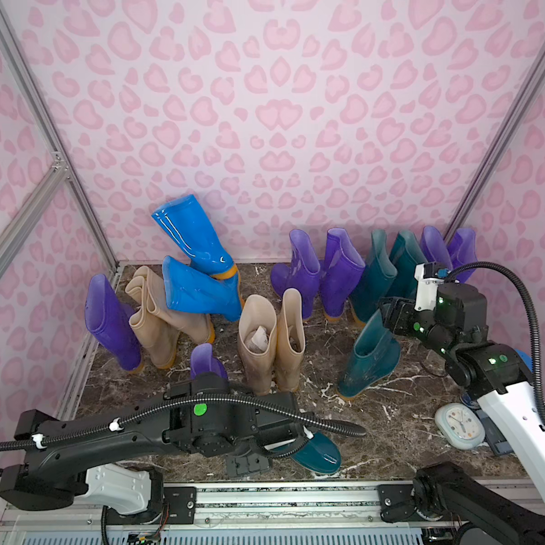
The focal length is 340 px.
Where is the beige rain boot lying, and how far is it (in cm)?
(258, 319), 83.4 cm
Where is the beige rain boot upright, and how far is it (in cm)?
(290, 347), 70.3 cm
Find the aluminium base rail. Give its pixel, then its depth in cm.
(290, 513), 74.2 cm
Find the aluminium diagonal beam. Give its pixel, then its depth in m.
(44, 187), 0.864 m
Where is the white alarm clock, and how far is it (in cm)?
(456, 426), 83.2 cm
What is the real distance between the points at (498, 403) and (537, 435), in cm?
5.1
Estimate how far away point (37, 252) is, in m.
0.88
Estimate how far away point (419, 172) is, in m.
1.01
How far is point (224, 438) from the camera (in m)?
0.38
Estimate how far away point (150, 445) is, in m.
0.37
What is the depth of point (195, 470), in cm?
80.2
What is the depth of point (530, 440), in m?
0.43
